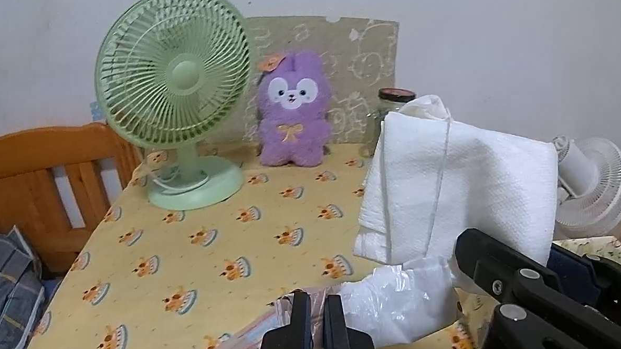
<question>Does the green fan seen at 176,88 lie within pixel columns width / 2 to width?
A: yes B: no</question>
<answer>B</answer>
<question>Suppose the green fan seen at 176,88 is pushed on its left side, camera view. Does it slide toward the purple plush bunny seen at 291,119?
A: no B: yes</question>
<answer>B</answer>
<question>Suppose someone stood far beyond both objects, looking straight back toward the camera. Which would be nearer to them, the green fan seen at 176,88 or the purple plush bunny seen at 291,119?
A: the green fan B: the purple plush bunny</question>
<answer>B</answer>
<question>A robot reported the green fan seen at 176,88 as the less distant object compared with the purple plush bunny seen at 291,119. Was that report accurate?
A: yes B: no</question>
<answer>A</answer>
